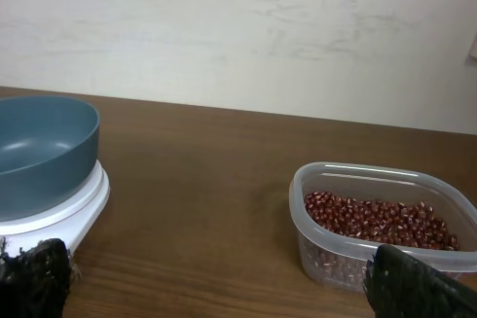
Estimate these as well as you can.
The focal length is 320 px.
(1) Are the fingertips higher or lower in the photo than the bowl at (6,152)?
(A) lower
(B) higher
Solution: A
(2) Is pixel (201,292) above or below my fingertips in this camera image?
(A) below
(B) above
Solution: A
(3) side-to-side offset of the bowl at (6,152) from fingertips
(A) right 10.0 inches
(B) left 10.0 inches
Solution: B
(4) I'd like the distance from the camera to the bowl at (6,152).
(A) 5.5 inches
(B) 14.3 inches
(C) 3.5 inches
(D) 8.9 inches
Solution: B
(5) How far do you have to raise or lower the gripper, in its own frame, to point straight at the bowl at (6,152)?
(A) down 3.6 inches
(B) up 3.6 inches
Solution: A
